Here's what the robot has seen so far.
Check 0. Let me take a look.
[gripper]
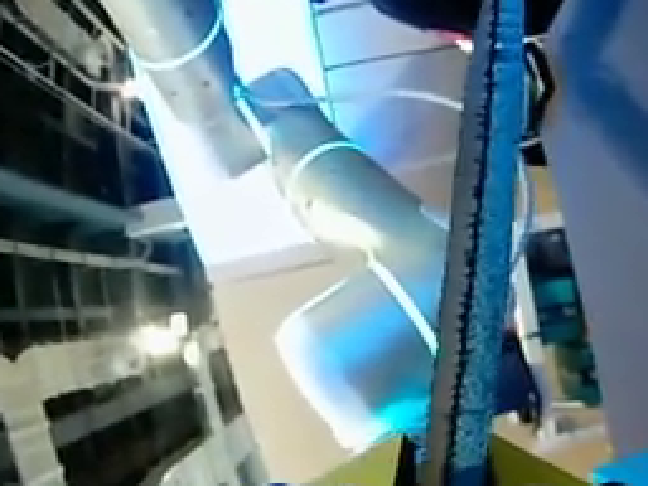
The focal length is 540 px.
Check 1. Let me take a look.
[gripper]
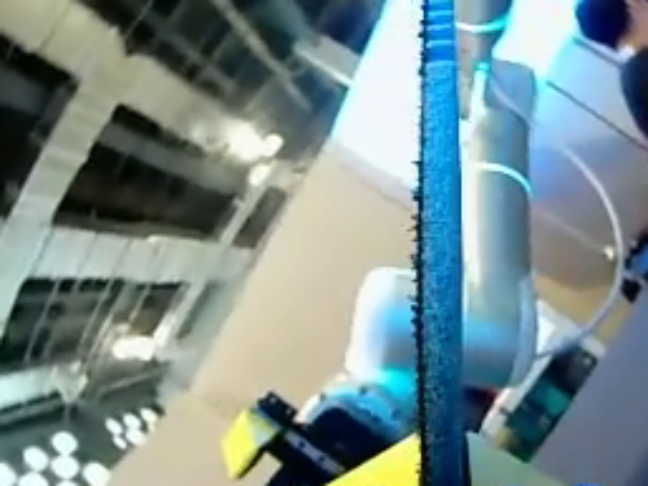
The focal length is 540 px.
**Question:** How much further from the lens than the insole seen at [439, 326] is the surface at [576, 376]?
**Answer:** 5.1ft

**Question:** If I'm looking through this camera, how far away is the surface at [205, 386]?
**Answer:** 9.0ft

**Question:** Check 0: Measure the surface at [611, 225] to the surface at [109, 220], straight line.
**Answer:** 19.8ft

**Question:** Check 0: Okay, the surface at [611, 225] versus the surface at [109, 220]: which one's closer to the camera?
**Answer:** The surface at [611, 225]

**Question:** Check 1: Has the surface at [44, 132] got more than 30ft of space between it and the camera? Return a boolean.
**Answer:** False

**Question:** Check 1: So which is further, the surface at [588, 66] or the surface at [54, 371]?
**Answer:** The surface at [54, 371]

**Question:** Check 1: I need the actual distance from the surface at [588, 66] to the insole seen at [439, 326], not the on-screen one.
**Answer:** 7.0ft

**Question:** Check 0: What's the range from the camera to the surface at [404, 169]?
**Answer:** 6.7ft

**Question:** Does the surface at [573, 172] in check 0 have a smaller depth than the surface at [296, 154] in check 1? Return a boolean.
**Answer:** True

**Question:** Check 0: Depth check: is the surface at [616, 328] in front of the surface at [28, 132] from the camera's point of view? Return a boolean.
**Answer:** True

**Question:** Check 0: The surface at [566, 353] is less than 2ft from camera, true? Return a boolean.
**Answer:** False

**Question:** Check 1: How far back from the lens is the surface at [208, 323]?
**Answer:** 24.7ft

